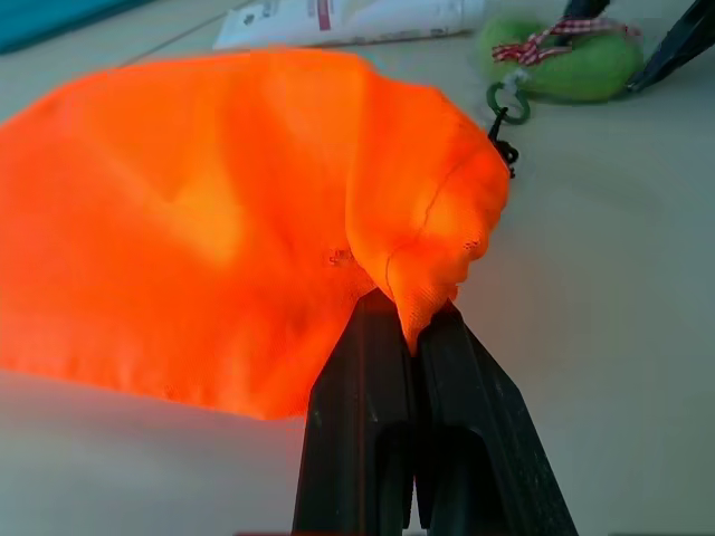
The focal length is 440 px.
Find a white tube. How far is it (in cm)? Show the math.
Location: (292, 22)
Endpoints: (223, 25), (482, 15)
Size in pixels = sqrt((482 - 223)^2 + (25 - 15)^2) = 259 px
Physical size ≈ 16.2 cm
Depth = focal length * physical size / size in pixels = 440 * 16.2 / 259 = 27.5 cm
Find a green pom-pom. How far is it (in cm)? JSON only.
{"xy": [594, 72], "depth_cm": 19.9}
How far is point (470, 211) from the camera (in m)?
0.08
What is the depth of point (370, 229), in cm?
8.6
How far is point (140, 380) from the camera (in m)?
0.11
